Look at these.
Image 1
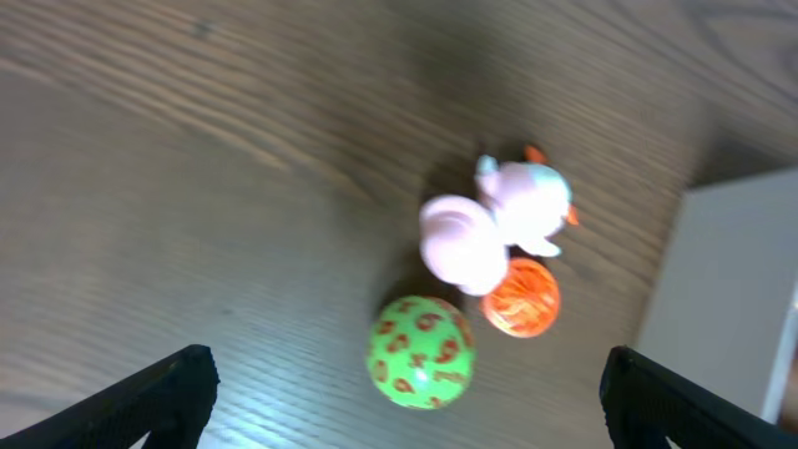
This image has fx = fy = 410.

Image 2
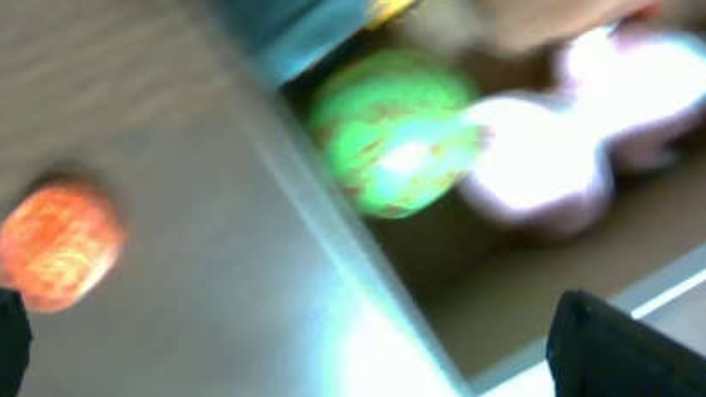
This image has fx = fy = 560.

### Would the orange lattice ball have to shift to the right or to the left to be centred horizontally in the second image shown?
right

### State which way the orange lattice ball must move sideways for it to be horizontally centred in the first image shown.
left

